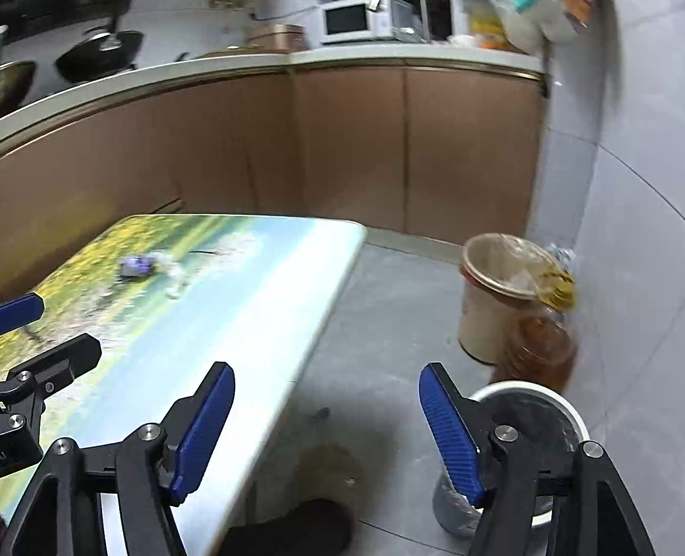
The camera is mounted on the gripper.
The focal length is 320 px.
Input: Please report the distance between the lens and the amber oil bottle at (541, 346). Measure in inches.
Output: Roughly 22.7 inches from the viewpoint.
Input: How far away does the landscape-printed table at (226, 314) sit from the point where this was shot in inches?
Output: Its depth is about 13.6 inches.
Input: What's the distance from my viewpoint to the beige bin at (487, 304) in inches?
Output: It's roughly 28.0 inches from the lens.
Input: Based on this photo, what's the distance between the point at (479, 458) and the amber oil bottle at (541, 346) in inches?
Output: I get 25.4 inches.
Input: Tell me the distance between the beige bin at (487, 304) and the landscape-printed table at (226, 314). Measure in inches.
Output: It's about 23.6 inches.
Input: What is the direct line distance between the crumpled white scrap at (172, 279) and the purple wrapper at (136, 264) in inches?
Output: Estimated: 2.5 inches.
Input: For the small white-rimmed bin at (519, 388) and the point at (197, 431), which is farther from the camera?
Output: The farther one is the small white-rimmed bin at (519, 388).
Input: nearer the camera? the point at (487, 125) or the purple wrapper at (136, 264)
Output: The purple wrapper at (136, 264), it seems.
